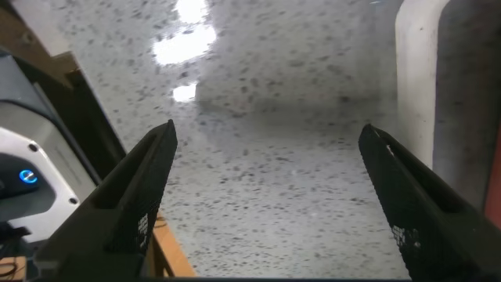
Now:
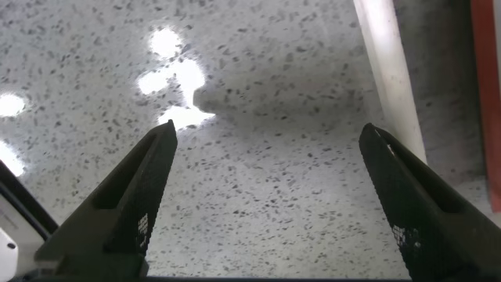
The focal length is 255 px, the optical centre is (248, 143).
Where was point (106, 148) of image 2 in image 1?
[232, 111]
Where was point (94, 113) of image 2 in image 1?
[232, 68]
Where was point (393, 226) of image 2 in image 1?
on the gripper
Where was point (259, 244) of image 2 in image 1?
[365, 235]
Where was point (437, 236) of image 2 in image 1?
on the gripper
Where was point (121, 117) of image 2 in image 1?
[264, 77]
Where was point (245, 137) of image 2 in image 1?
[402, 119]
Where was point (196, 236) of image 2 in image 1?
[299, 219]
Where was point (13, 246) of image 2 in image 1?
[75, 201]
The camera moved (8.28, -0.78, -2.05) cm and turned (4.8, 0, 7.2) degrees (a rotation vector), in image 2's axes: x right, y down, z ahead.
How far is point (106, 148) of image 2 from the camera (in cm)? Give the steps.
Same point in image 1: (232, 111)
Lens distortion: small
With the camera's turn undone = (232, 111) rotated by (-4.8, 0, -7.2) degrees = (230, 135)
Shift in x = 230 - 106 = 124 px
Pixels from centre = 230 - 248 = -18 px
Depth = (focal length * move right - pixels from centre * move ahead) / shift = (255 * 8.28 - (-18) * (-2.05)) / 124 = (2111.4 - 36.9) / 124 = 2074.5 / 124 = 16.7 cm
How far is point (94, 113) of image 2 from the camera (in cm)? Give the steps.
Same point in image 1: (232, 68)
Lens distortion: small
With the camera's turn undone = (232, 68) rotated by (-4.8, 0, -7.2) degrees = (225, 93)
Shift in x = 225 - 94 = 131 px
Pixels from centre = 225 - 248 = -23 px
Depth = (focal length * move right - pixels from centre * move ahead) / shift = (255 * 8.28 - (-23) * (-2.05)) / 131 = (2111.4 - 47.15) / 131 = 2064.25 / 131 = 15.8 cm
